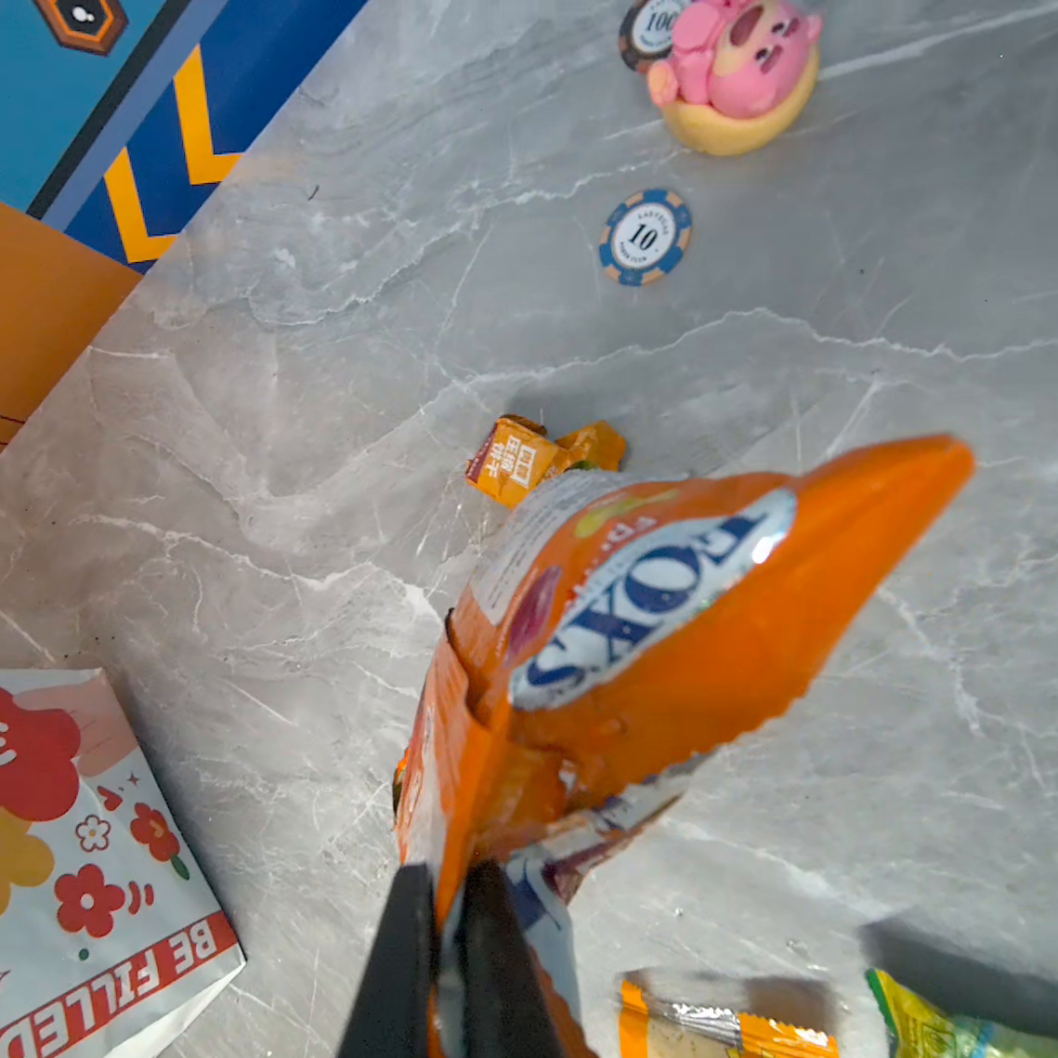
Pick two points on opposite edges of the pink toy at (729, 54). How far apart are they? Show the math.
Actual span ≈ 5.0 cm
Endpoints: (672, 45), (805, 66)
Span in pixels = √((805 - 672)² + (66 - 45)²) = 135 px
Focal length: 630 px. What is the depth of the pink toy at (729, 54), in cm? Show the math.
Distance = focal length · actual span / span in pixels = 630 · 5.0 / 135 = 23.3 cm
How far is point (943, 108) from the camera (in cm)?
22.8
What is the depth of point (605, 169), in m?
0.295
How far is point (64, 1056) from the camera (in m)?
0.271
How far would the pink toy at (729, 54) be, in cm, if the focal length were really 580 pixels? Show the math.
Distance = focal length · actual span / span in pixels = 580 · 5.0 / 135 = 21.5 cm
